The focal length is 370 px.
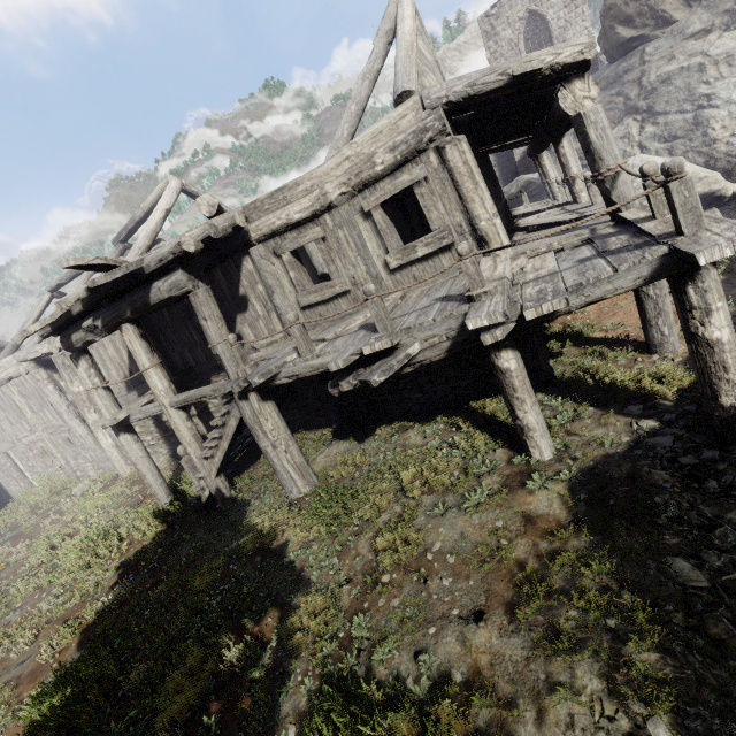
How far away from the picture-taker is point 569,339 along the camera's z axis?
8.34 metres

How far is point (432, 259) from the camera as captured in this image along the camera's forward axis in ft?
23.6

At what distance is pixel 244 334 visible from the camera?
9.56 metres

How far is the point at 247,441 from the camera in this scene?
10672 millimetres

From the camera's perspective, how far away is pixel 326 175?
23.8ft

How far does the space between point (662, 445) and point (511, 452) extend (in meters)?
1.98

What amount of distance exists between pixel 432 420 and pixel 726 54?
14.3m

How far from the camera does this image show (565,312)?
4.56 meters

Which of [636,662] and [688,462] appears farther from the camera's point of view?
[688,462]

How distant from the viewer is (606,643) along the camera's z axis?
3316 mm

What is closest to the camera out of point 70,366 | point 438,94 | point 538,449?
point 538,449

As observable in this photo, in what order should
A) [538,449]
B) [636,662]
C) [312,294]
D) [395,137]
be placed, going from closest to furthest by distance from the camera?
[636,662] → [538,449] → [395,137] → [312,294]

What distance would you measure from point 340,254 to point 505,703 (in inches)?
288

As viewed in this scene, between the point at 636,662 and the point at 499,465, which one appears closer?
the point at 636,662

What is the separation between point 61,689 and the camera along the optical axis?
5.63 meters

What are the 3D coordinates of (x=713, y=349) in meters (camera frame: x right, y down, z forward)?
(3.88, -0.21, 4.13)

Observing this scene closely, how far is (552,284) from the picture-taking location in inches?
189

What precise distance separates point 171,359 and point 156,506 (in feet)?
14.2

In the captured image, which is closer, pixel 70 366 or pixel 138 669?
pixel 138 669

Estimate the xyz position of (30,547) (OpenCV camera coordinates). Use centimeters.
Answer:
(-1098, 586, 1198)

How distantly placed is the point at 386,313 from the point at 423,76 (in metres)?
6.34

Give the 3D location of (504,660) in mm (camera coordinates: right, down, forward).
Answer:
(1318, 2830, 3559)

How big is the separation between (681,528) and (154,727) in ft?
21.9
